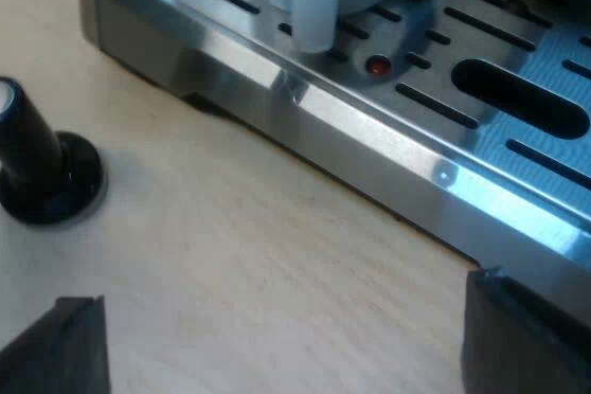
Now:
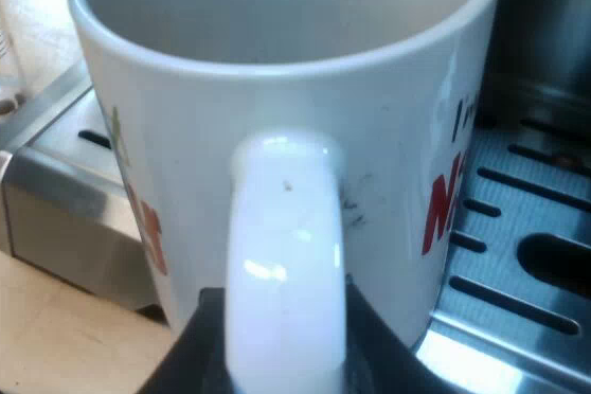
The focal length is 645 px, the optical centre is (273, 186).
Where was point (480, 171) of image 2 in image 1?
[446, 9]
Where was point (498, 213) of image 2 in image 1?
[448, 42]
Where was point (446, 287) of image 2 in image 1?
[392, 90]
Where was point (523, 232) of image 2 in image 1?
[462, 57]
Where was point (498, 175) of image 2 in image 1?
[459, 13]
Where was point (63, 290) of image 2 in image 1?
[135, 81]
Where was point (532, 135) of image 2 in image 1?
out of view
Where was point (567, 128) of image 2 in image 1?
out of view
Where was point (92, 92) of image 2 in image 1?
out of view
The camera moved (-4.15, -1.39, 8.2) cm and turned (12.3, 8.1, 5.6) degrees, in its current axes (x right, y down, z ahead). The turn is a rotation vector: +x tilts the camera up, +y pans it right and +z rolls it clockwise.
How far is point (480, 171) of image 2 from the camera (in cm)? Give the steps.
In image 1: (446, 9)
Lens distortion: small
Without the rotation = (446, 9) rotated by (-12.3, -8.1, -5.6) degrees = (336, 144)
Disparity in x = 336 - 480 = -144 px
Pixels from centre = 336 - 273 = 63 px
Depth = (focal length * move right - pixels from centre * move ahead) / disparity = (645 * (-4.15) - 63 * 8.2) / (-144) = (-2676.75 - 516.6) / (-144) = -3193.35 / (-144) = 22.2 cm
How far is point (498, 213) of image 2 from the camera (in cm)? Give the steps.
In image 1: (448, 42)
Lens distortion: small
Without the rotation = (448, 42) rotated by (-12.3, -8.1, -5.6) degrees = (342, 174)
Disparity in x = 342 - 498 = -156 px
Pixels from centre = 342 - 273 = 69 px
Depth = (focal length * move right - pixels from centre * move ahead) / disparity = (645 * (-4.15) - 69 * 8.2) / (-156) = (-2676.75 - 565.8) / (-156) = -3242.55 / (-156) = 20.8 cm
